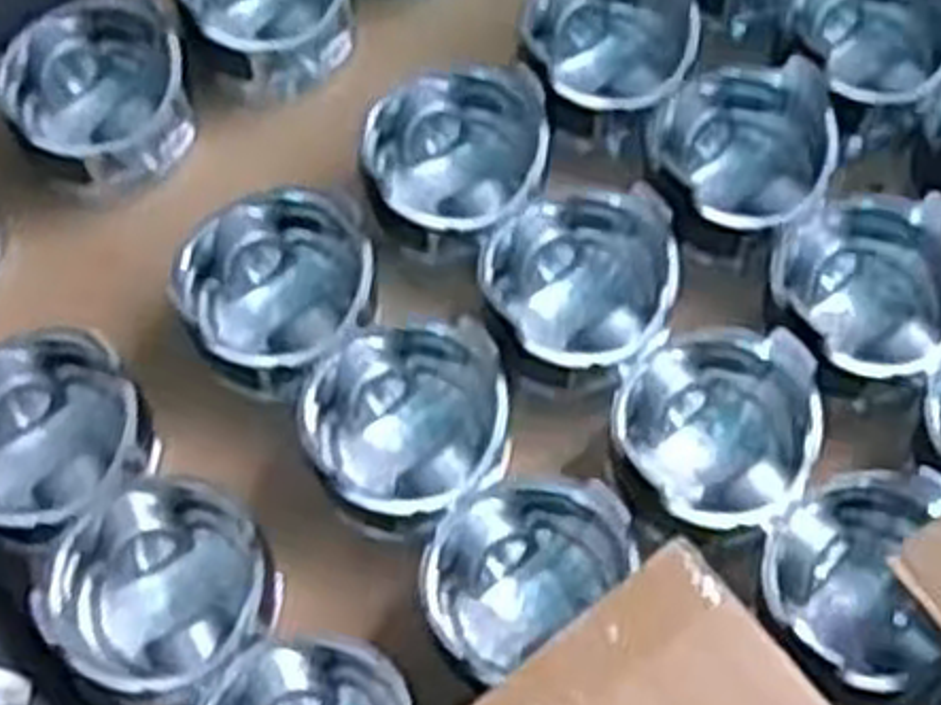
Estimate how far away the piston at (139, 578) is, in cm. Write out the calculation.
Opposite edges: (72, 670), (241, 506)
Actual span: about 9.7 cm
Apparent span = sqrt((241 - 72)^2 + (670 - 506)^2) = 235 px
Focal length: about 1550 px
Distance = focal length * actual span / apparent span = 1550 * 9.7 / 235 = 64.0 cm
